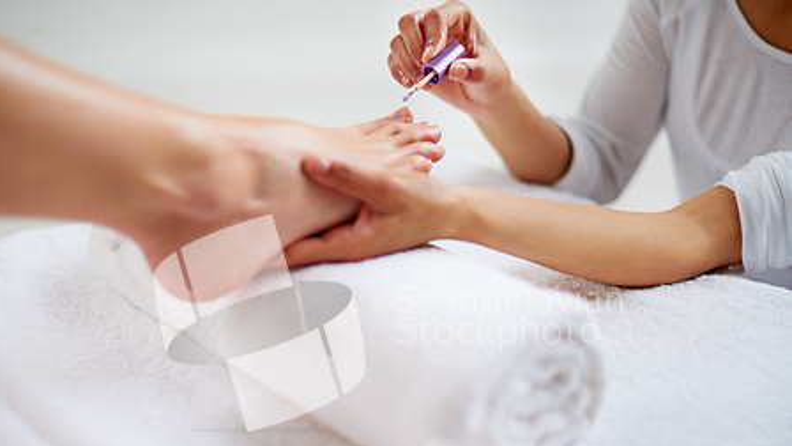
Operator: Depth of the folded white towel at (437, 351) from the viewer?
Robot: 58.9 cm
